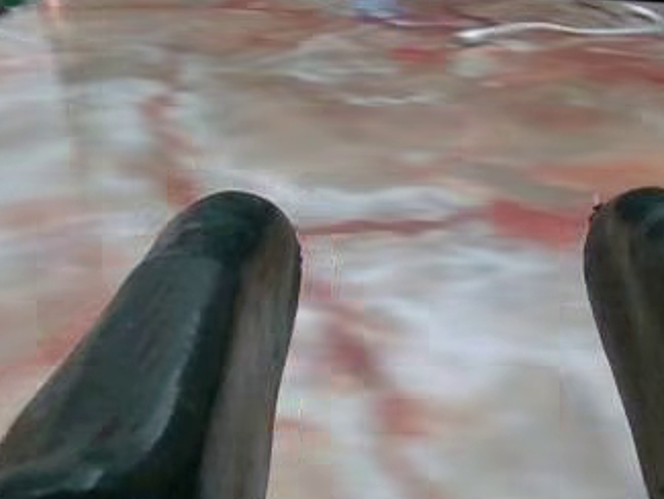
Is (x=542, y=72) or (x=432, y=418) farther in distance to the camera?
(x=542, y=72)

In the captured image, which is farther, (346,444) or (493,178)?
(493,178)

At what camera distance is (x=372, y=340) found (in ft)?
0.891

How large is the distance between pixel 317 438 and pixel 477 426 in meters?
0.046

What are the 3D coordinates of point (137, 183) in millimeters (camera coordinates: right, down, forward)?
(-88, -30, 397)

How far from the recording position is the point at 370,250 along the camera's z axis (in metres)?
0.330

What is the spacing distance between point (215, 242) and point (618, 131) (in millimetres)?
418

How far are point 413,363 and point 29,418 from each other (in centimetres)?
20.1

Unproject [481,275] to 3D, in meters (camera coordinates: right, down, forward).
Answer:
(0.057, 0.010, 0.311)

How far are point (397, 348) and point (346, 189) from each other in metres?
0.136

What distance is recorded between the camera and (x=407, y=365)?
0.258 metres

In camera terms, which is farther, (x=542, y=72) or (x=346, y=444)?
(x=542, y=72)

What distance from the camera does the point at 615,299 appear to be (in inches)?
3.49

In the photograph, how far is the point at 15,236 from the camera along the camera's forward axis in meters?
0.353

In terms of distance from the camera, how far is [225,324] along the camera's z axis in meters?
0.068

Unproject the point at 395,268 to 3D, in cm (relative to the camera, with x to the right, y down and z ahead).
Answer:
(2.5, 0.8, 31.5)

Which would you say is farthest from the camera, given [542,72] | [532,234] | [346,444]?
[542,72]

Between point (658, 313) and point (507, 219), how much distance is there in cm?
28.6

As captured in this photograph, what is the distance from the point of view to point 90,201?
0.382m

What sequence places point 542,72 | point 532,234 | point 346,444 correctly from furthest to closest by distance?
point 542,72 > point 532,234 > point 346,444

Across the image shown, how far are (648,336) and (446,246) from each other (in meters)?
0.256

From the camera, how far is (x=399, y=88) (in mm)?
521

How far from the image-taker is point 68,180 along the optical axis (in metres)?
0.401
